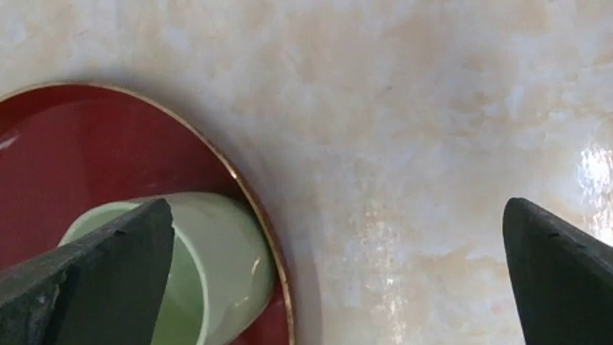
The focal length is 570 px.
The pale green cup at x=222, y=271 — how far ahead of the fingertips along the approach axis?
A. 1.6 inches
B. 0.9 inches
A

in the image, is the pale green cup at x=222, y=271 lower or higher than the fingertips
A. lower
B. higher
A

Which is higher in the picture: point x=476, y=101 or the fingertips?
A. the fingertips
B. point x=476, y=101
B

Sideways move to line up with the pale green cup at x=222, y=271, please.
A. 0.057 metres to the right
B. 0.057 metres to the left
B

